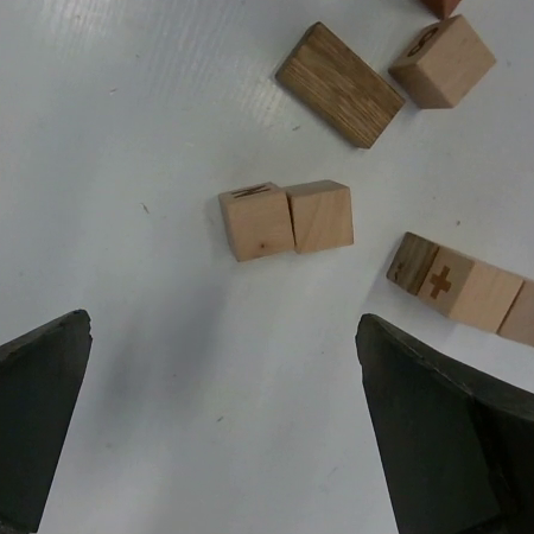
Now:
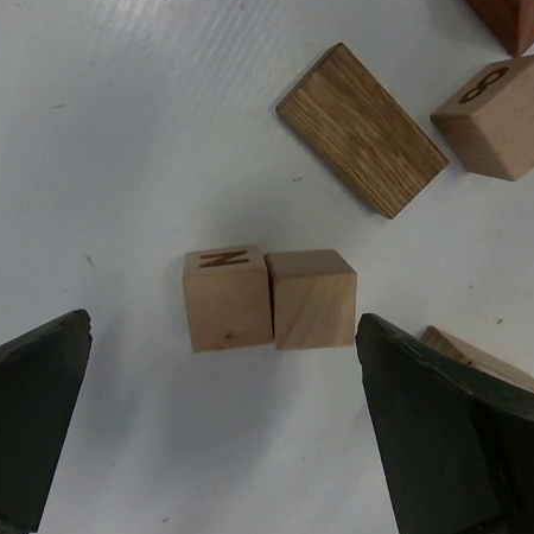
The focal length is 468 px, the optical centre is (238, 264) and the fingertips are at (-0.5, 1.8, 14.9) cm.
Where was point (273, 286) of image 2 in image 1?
[291, 202]
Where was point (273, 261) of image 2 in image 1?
[287, 189]
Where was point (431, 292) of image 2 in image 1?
[405, 205]
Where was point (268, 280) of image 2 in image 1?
[287, 199]
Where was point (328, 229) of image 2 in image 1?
[323, 163]
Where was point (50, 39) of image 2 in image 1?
[104, 40]
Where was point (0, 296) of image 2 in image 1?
[77, 245]
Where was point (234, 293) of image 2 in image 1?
[263, 212]
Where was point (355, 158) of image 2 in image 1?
[338, 105]
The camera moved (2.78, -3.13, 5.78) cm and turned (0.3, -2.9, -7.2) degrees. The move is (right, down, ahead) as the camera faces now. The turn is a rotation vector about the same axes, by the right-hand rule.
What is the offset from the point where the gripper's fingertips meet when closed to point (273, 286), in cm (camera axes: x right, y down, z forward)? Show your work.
In image 1: (291, 202)
Lens distortion: small
Without the rotation = (291, 202) rotated by (-0.3, 2.9, 7.2) degrees = (322, 213)
Parallax in y = 213 − 286 = -73 px
Pixels from centre = 213 − 264 = -51 px
Depth = (focal length × move down − pixels from centre × move ahead) ÷ parallax = (468 × (-3.13) − (-51) × 5.78) ÷ (-73) = (-1464.84 − (-294.78)) ÷ (-73) = -1170.06 ÷ (-73) = 16.0 cm
Right of the camera = (x − centre x) × depth ÷ focal length = (273 − 238) × 16.0 ÷ 468 = 1.2 cm
Down from the camera = (y − centre y) × depth ÷ focal length = (286 − 264) × 16.0 ÷ 468 = 0.8 cm
From the fingertips = (right, down, depth) − fingertips = (1.2, 0.8, 16.0) − (-0.5, 1.8, 14.9) = (1.7, -1.0, 1.1) cm
Would closing now pinch that exact spot? maybe
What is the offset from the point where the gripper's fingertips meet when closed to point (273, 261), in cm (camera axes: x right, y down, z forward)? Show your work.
In image 1: (287, 189)
Lens distortion: small
Without the rotation = (287, 189) rotated by (-0.3, 2.9, 7.2) degrees = (320, 199)
Parallax in y = 199 − 261 = -62 px
Pixels from centre = 199 − 264 = -65 px
Depth = (focal length × move down − pixels from centre × move ahead) ÷ parallax = (468 × (-3.13) − (-65) × 5.78) ÷ (-62) = (-1464.84 − (-375.7)) ÷ (-62) = -1089.14 ÷ (-62) = 17.6 cm
Right of the camera = (x − centre x) × depth ÷ focal length = (273 − 238) × 17.6 ÷ 468 = 1.3 cm
Down from the camera = (y − centre y) × depth ÷ focal length = (261 − 264) × 17.6 ÷ 468 = -0.1 cm
From the fingertips = (right, down, depth) − fingertips = (1.3, -0.1, 17.6) − (-0.5, 1.8, 14.9) = (1.8, -1.9, 2.7) cm
Would closing now pinch that exact spot? no
